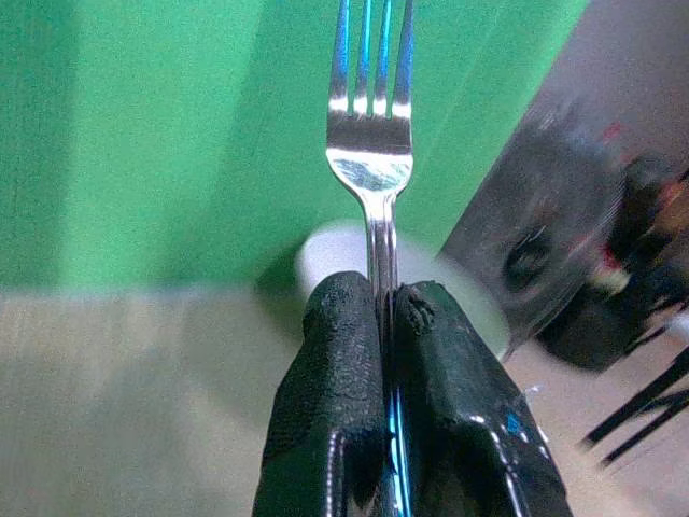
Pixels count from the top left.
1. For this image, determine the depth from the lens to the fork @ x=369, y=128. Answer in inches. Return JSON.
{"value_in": 4.8}
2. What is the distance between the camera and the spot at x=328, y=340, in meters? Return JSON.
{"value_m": 0.071}
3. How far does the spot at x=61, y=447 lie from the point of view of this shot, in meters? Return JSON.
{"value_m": 0.212}
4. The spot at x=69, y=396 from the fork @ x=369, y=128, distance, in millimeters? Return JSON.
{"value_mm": 222}
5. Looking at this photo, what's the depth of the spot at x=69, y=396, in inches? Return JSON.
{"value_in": 9.2}
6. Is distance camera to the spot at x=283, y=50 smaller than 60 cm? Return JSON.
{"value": true}
